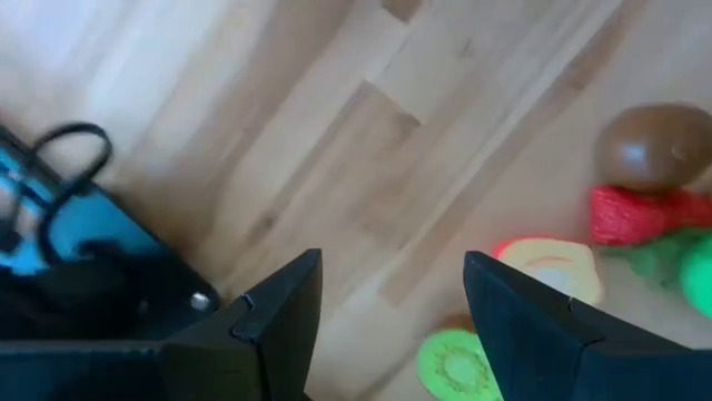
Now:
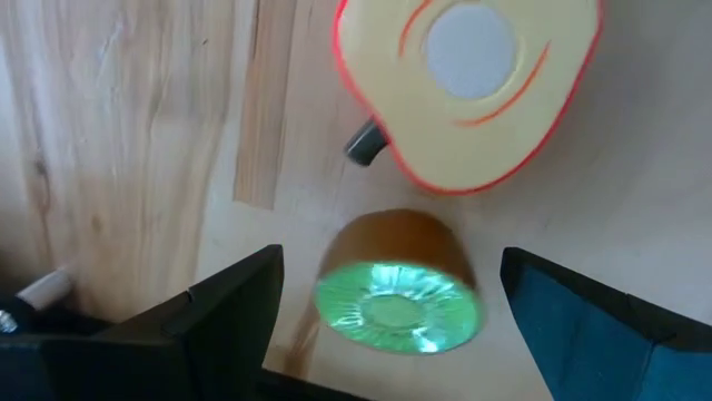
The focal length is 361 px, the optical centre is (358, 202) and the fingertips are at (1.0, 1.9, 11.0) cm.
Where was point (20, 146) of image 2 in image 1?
[270, 203]
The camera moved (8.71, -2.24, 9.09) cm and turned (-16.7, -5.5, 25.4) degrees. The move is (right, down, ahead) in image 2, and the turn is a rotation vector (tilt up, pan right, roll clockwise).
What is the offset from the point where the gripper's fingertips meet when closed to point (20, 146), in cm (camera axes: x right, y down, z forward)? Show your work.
Same point in image 1: (270, 203)
Lens distortion: small
Without the rotation = (270, 203) rotated by (16.7, 5.5, -25.4) degrees = (289, 131)
Shift in x = 289 - 20 = 269 px
Pixels from centre = 289 - 358 = -69 px
Depth = (focal length * move right - pixels from centre * move ahead) / shift = (361 * 8.71 - (-69) * 9.09) / 269 = (3144.31 - (-627.21)) / 269 = 3771.52 / 269 = 14.0 cm
Right of the camera ≈ -13.3 cm
Down from the camera ≈ -2.2 cm
Offset = (right, down, depth) - fingertips = (-13.3, -2.2, 14.0) - (1.0, 1.9, 11.0) = (-14.3, -4.1, 3.0) cm
Would closing now pinch that exact spot? no
